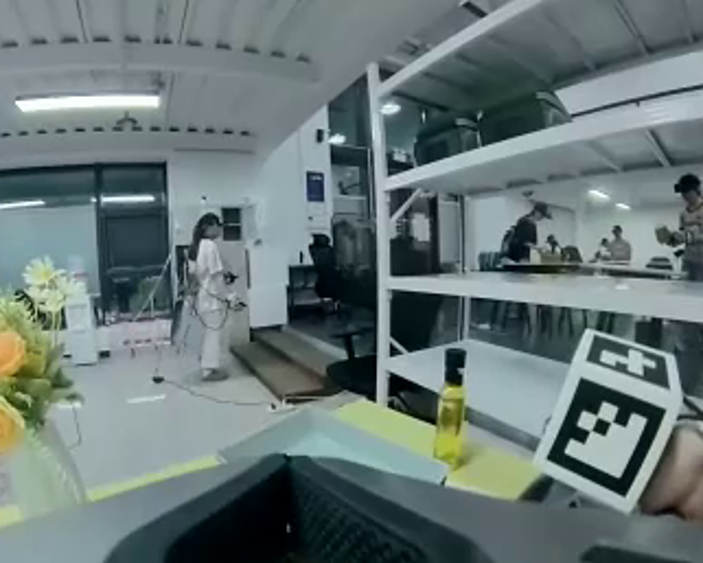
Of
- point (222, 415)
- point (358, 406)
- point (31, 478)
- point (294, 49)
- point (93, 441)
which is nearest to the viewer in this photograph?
point (31, 478)

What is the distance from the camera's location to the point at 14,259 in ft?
9.008

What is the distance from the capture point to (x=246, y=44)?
7.429 feet

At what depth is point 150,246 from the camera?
371.1 cm

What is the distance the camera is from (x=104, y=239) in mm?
3389

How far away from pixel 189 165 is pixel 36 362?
428.8 centimetres

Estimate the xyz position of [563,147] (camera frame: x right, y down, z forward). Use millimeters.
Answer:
(607, -370, 863)

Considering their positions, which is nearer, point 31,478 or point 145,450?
point 31,478

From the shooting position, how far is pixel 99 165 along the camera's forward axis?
333.8 centimetres

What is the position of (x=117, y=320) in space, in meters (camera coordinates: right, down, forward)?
(-2.849, 0.476, 3.375)

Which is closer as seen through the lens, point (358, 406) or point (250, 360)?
point (358, 406)

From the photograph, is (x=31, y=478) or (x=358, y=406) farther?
(x=358, y=406)

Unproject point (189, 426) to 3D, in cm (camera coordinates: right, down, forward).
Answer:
(-107.4, 100.0, 194.4)

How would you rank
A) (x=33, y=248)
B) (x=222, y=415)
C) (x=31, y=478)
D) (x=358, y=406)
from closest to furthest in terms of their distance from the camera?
(x=31, y=478) < (x=358, y=406) < (x=222, y=415) < (x=33, y=248)

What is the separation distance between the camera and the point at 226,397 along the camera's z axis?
2.458 m

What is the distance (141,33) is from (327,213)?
10.918 ft

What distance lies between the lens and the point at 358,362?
212.4 cm

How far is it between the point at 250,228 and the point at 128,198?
5.520 ft

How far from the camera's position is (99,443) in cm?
155.5

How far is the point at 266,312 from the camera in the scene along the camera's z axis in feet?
13.055

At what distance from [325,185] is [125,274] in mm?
3053

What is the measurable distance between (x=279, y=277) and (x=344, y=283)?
0.833 m

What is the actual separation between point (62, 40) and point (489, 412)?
330.4cm
